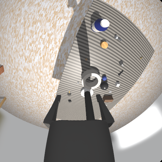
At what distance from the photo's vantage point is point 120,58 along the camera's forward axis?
0.375 metres

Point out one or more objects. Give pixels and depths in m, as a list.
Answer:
- key (121, 63): 0.388 m
- ball (104, 78): 0.420 m
- bolt (117, 37): 0.287 m
- bottle (100, 25): 0.193 m
- cylinder (104, 44): 0.312 m

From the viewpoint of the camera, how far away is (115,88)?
0.511m

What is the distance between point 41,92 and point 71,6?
5.947 feet

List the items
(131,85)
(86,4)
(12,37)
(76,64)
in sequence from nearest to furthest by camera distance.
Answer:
(76,64)
(131,85)
(86,4)
(12,37)

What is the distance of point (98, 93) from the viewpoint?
20.88 inches

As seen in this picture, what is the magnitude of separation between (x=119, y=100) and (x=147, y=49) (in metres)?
0.505

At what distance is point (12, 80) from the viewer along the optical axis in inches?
49.97

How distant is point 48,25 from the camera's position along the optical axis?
2.519 ft

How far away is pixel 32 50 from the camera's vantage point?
96.2cm

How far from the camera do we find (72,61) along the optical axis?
37.9cm

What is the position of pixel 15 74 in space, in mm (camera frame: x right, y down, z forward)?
(-1542, -157, 1182)

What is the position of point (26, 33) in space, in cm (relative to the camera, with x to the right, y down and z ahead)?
(-90.5, -80.9, 76.3)

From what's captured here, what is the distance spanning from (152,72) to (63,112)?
241.8 cm

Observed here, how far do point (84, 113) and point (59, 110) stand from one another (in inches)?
10.14

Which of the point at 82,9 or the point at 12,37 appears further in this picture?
the point at 12,37

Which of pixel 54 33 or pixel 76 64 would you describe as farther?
pixel 54 33

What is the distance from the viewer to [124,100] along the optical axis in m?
1.838
